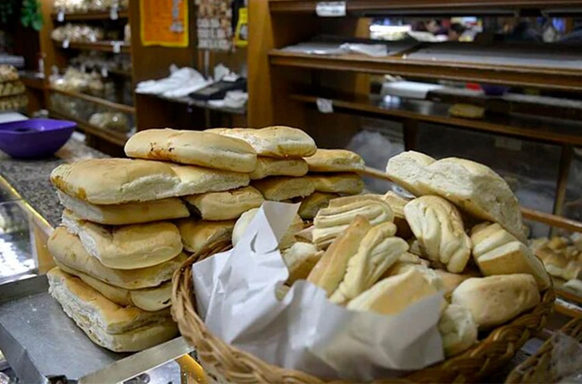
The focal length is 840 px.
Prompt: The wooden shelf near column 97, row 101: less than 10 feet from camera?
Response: no

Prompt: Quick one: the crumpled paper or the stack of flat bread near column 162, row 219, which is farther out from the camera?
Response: stack of flat bread

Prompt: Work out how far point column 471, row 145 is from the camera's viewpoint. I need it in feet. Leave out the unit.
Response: 7.5

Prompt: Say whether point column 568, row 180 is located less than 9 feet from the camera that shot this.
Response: yes

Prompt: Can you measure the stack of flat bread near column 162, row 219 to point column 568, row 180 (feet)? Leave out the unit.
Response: 3.9

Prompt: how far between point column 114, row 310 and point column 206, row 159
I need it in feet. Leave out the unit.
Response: 0.8

